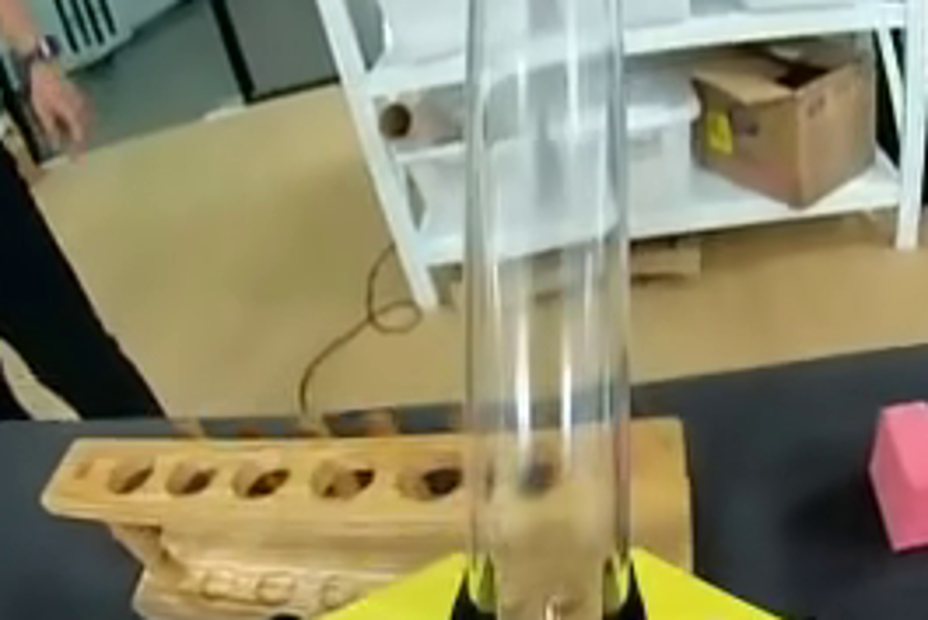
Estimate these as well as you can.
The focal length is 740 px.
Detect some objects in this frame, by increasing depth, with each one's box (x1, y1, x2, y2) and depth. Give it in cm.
- cardboard box: [690, 42, 875, 207]; 139.9 cm
- white plastic bin: [399, 63, 700, 235]; 146.6 cm
- white metal shelf: [420, 151, 903, 266]; 157.8 cm

